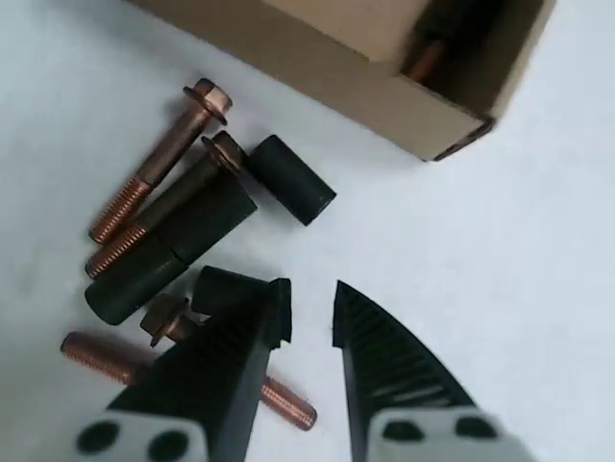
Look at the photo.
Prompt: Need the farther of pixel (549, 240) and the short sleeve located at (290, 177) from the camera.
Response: Pixel (549, 240), I'd say.

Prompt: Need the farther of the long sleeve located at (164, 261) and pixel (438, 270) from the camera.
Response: Pixel (438, 270), I'd say.

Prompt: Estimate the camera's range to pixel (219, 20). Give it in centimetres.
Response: About 16.1 centimetres from the camera.

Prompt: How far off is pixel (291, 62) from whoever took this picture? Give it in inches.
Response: Estimated at 6.4 inches.

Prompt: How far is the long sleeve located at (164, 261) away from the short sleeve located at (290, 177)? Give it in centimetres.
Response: That's roughly 5.6 centimetres.

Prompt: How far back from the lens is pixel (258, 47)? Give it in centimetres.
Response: 16.6 centimetres, roughly.

